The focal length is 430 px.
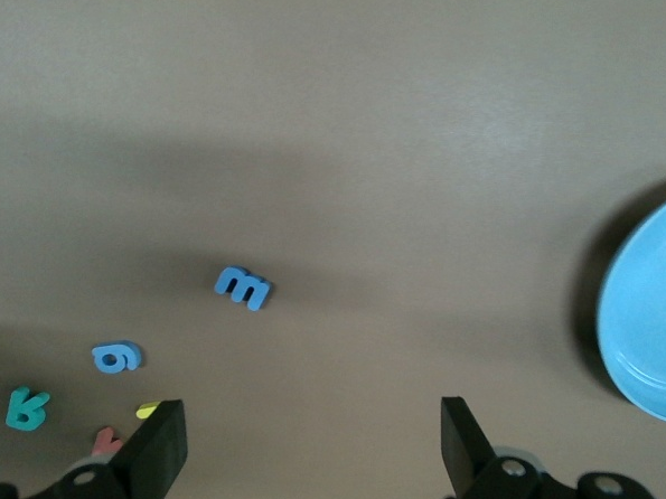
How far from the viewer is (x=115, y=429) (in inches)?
14.17

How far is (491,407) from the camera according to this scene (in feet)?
1.16

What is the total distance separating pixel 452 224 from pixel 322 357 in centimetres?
14.4

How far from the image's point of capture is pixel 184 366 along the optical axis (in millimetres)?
346

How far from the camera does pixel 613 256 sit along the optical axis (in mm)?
300

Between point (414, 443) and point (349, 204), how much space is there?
209 millimetres

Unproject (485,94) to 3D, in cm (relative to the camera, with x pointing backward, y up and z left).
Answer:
(-29.6, 10.8, -10.6)

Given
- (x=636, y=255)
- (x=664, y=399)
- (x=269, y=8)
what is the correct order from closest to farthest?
(x=269, y=8)
(x=636, y=255)
(x=664, y=399)

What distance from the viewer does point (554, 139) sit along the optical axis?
302 millimetres

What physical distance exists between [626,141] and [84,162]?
1.270 ft

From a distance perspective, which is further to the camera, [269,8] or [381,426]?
[381,426]

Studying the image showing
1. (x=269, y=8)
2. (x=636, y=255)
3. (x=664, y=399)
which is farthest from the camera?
(x=664, y=399)

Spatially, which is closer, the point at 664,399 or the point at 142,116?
the point at 142,116

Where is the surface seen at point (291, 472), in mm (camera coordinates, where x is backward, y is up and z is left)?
(-369, -190, 35)

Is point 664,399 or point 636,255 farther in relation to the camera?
point 664,399

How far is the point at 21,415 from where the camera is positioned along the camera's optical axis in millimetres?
353

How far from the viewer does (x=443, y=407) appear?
0.14m

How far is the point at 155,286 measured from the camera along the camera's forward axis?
0.33 m

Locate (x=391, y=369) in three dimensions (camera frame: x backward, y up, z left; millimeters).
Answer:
(-345, -96, -47)

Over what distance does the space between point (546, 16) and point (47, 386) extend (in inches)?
18.28

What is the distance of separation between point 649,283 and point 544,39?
0.646 feet

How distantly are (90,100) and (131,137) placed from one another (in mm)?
36

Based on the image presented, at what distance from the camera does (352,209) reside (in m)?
0.32
